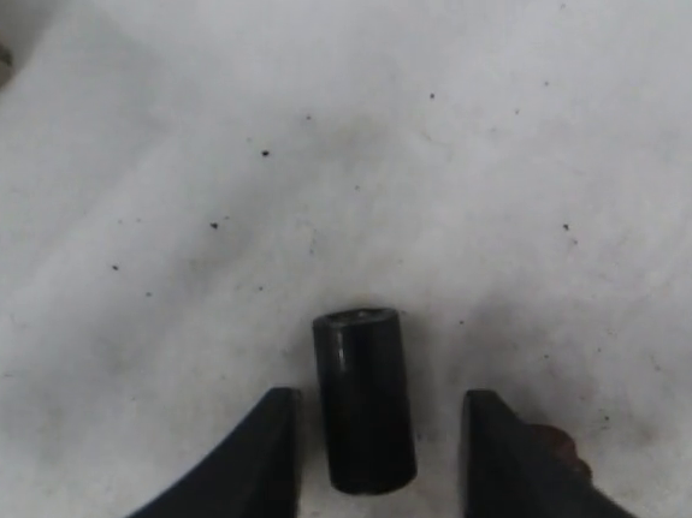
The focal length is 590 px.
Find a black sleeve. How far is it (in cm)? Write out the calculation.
Position in the image: (364, 362)
Endpoints: (354, 309), (375, 494)
Span in pixels = sqrt((375 - 354)**2 + (494 - 309)**2) = 186 px
Real span ~ 3.8 cm
Depth = focal length * real span / span in pixels = 590 * 3.8 / 186 = 12.1 cm
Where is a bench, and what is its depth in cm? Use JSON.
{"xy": [526, 144], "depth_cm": 13.7}
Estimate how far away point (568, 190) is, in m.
0.139
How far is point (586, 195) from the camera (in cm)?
14.0
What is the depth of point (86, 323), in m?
0.126
